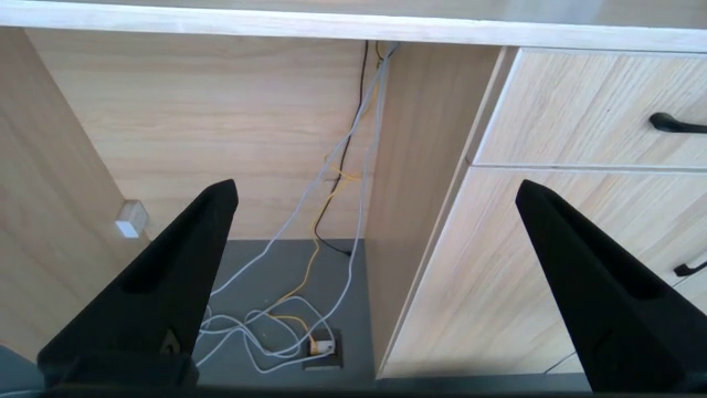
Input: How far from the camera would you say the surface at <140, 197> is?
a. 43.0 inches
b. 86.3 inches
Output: a
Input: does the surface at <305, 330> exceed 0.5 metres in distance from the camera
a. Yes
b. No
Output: a
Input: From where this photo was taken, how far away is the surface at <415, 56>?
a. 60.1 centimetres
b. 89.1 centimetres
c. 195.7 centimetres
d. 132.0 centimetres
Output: a
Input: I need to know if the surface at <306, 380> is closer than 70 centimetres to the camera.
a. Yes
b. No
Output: b
